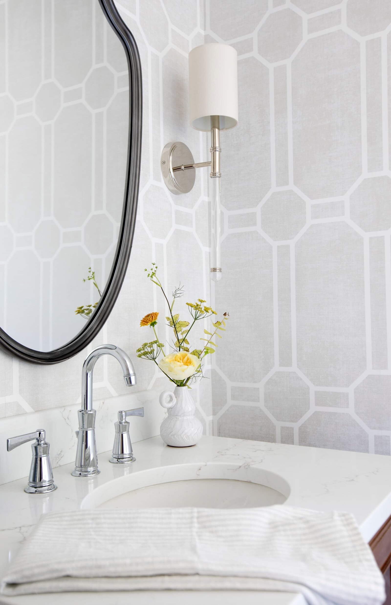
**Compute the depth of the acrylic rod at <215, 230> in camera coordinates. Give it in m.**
1.58 metres

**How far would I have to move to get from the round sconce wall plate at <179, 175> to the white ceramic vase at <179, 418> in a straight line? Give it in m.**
0.53 metres

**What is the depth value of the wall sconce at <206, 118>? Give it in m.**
1.58 metres

